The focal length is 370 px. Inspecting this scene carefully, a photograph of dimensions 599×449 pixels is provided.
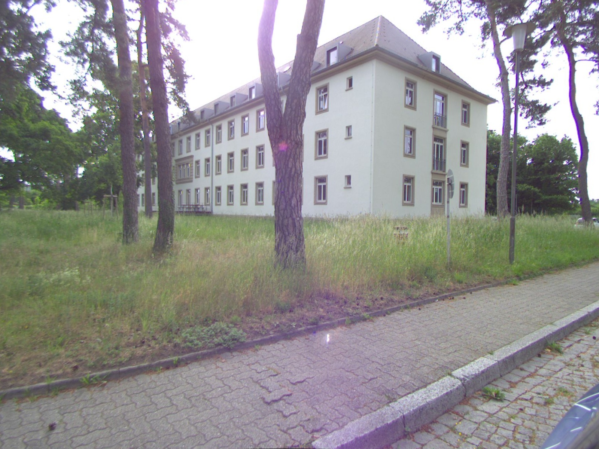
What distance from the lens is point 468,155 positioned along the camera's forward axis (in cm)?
3380

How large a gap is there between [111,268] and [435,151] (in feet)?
91.8

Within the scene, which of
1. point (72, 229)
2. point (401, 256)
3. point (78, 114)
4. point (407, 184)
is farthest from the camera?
point (407, 184)

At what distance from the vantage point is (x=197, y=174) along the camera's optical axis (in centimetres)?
4769

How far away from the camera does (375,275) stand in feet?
20.1

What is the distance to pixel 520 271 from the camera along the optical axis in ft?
26.6

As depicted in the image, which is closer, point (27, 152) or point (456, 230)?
point (456, 230)

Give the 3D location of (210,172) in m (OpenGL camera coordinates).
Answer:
(-10.88, 6.09, -44.72)

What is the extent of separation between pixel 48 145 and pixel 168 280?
40823mm

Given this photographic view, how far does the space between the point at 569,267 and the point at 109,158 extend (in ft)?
158

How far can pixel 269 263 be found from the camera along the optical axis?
603cm

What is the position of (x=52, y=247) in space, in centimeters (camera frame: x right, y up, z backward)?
(-750, -67, -1106)

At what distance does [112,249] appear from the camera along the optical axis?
9.26 metres

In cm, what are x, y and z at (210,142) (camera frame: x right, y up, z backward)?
(-1080, 953, -4456)

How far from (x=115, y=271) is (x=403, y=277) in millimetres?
5492

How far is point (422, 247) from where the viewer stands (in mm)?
7361

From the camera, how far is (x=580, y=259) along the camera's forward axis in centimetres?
1078

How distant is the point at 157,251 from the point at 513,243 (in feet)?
27.7

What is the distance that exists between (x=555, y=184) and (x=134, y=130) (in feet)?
253

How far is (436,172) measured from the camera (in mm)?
30301

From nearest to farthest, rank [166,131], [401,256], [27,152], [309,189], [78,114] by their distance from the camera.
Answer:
[78,114] → [401,256] → [166,131] → [309,189] → [27,152]

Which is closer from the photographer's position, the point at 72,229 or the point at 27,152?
the point at 72,229

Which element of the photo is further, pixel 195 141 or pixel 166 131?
pixel 195 141
